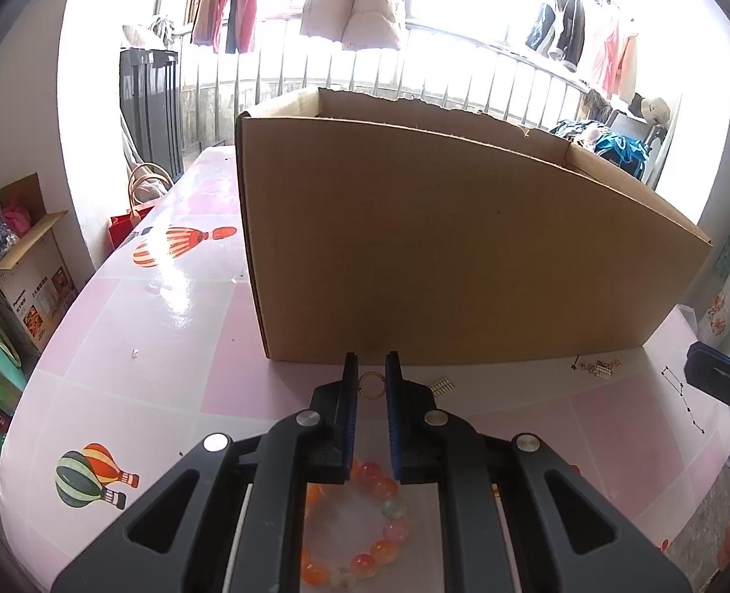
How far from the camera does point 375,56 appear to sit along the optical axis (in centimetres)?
134.9

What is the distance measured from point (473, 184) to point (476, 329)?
0.072 metres

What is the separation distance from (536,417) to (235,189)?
1.102ft

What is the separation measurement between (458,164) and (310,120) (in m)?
0.043

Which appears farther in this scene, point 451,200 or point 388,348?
point 388,348

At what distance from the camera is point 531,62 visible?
1.257 m

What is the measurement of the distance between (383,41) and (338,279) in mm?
1514

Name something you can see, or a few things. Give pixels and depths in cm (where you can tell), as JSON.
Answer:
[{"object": "cardboard box", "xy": [443, 242], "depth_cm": 9.6}, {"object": "small ring", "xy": [371, 386]}]

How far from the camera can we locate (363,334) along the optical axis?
5.08 inches

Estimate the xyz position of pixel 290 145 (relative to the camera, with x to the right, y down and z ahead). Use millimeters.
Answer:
(-21, -41, 73)

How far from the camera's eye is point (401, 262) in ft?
0.334

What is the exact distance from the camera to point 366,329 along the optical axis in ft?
0.416

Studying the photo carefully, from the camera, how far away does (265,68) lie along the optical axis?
1.352 m

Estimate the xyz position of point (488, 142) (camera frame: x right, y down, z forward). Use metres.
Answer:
(0.127, -0.158, 0.259)

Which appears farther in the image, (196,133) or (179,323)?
(196,133)

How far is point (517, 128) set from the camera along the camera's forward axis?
249 millimetres

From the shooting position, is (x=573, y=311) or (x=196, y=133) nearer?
(x=573, y=311)

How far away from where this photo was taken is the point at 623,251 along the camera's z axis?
0.098 m
